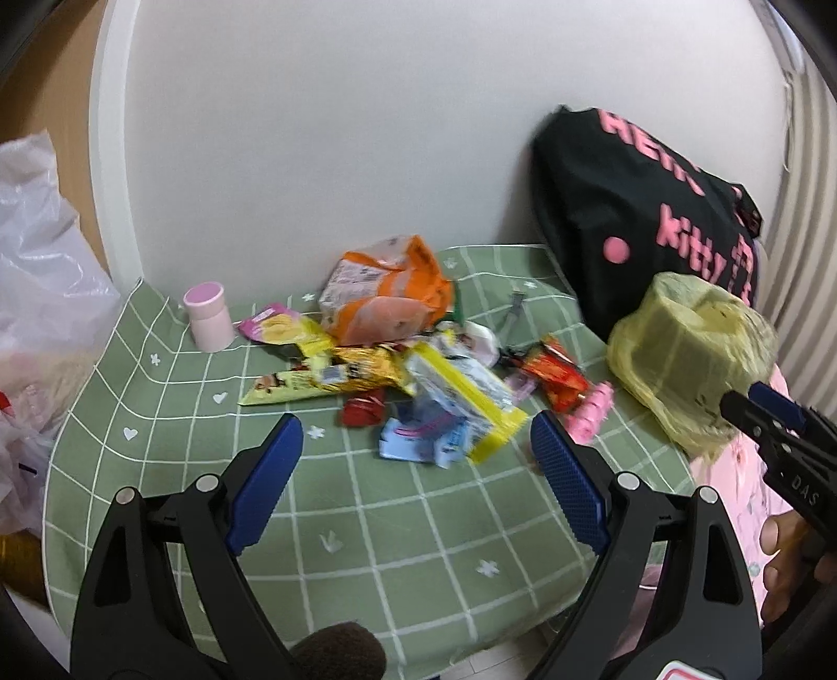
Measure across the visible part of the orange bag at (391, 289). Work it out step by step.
Actual size ≈ 12.4 cm
Edges: (321, 312), (441, 274)
Apparent size = √((441 − 321)² + (312 − 274)²) = 126 px
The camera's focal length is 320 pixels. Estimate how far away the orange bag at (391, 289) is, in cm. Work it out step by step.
Depth = focal length × actual size ÷ apparent size = 320 × 12.4 ÷ 126 = 31.5 cm
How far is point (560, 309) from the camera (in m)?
0.369
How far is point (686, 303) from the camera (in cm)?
29.7
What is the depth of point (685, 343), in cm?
25.7
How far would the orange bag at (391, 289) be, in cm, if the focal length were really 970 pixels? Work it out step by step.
Depth = focal length × actual size ÷ apparent size = 970 × 12.4 ÷ 126 = 95.5 cm
